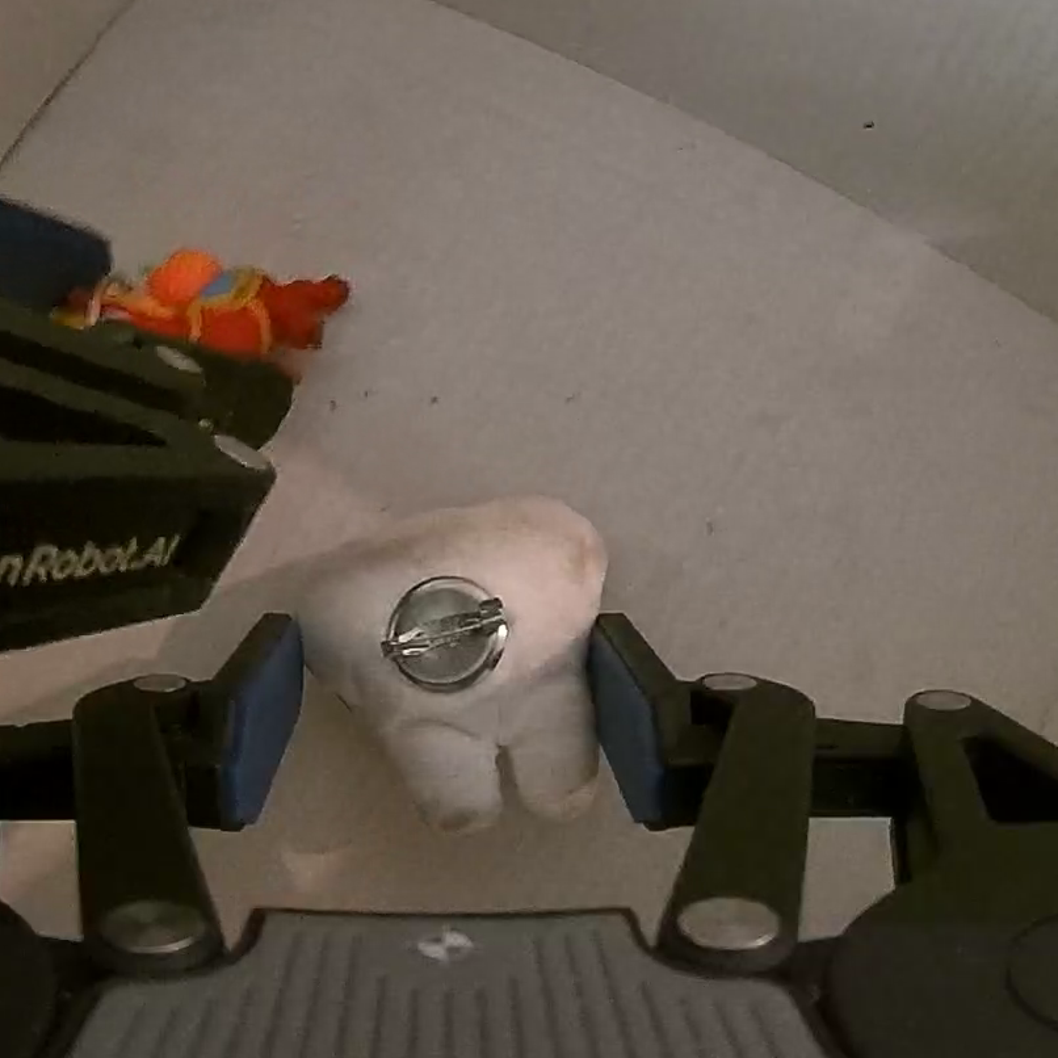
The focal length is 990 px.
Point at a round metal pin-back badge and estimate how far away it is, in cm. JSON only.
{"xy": [465, 658], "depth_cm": 11.7}
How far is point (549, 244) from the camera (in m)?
0.21
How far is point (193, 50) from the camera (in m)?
0.23
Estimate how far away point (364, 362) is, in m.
0.21
